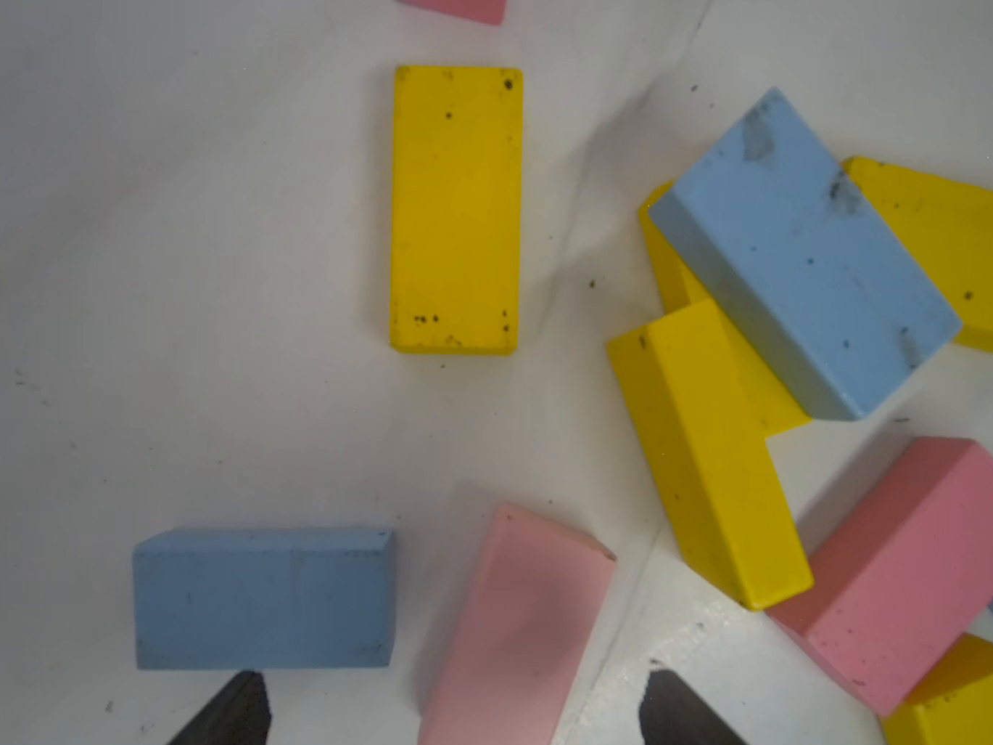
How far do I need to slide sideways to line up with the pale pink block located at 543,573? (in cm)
Right by 2.0cm.
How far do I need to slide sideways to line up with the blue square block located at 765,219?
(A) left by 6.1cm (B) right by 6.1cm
B
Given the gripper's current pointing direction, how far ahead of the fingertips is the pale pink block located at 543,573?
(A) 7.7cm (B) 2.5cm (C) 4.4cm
B
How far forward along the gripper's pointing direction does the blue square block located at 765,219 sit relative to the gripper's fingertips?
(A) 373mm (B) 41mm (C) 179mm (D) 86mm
B
